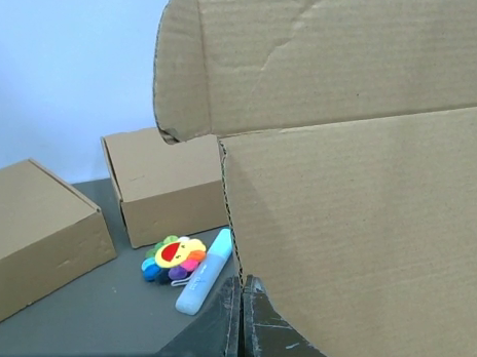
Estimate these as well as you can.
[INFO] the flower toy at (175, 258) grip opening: 0.065 metres
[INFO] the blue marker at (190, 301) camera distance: 0.382 metres
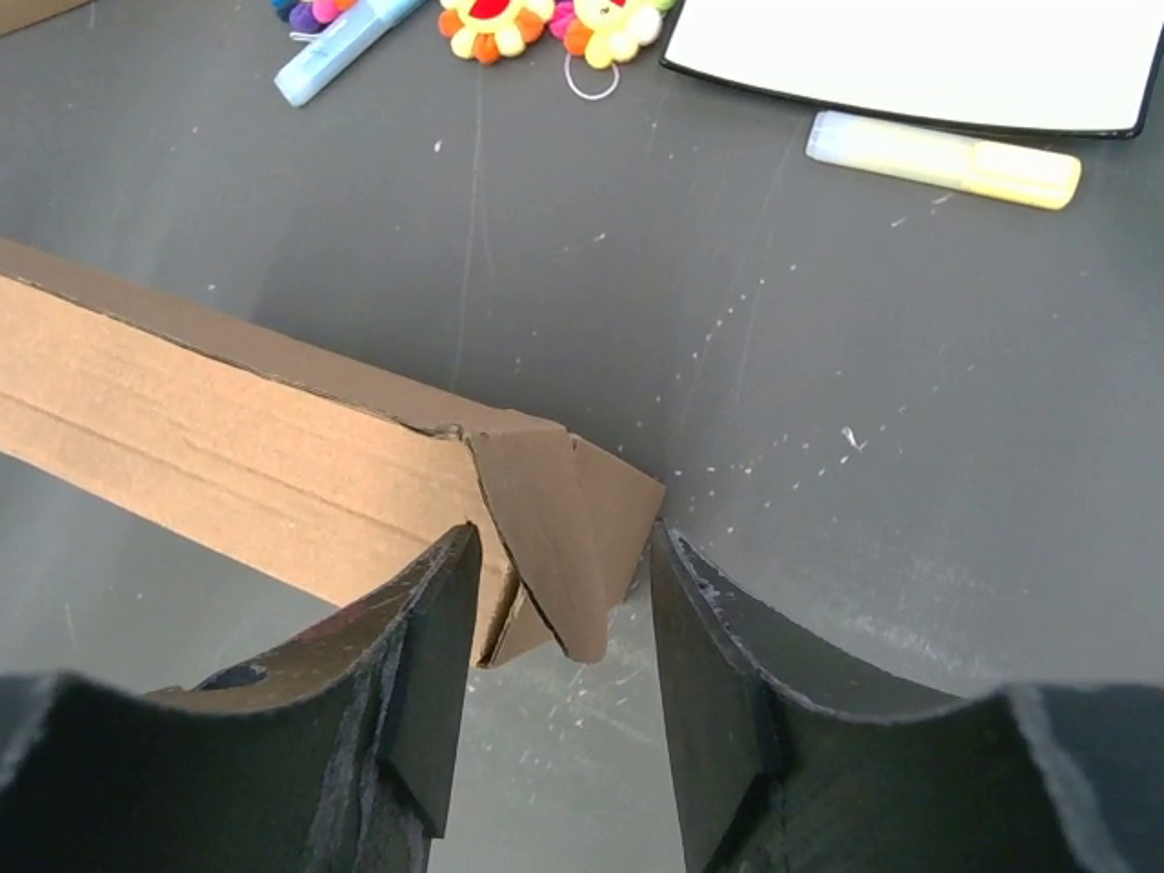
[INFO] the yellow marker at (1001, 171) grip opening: 0.024 metres
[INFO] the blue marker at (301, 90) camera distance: 0.414 metres
